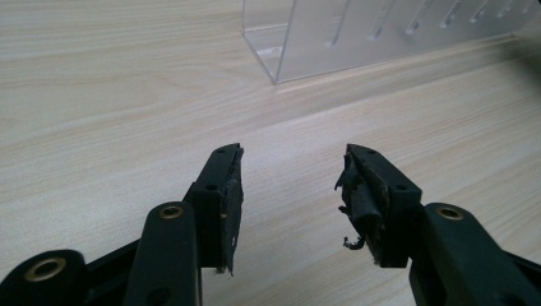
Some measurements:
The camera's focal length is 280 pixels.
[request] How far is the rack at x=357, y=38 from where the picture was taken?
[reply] The depth of the rack at x=357, y=38 is 197 millimeters.
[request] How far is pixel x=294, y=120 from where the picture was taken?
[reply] The depth of pixel x=294, y=120 is 188 millimeters.
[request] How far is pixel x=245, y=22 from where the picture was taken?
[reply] The depth of pixel x=245, y=22 is 222 millimeters.
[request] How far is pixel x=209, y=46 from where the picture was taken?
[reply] The depth of pixel x=209, y=46 is 216 millimeters.
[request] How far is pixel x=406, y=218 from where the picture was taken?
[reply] The depth of pixel x=406, y=218 is 74 millimeters.
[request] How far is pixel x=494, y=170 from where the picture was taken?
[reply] The depth of pixel x=494, y=170 is 192 millimeters.
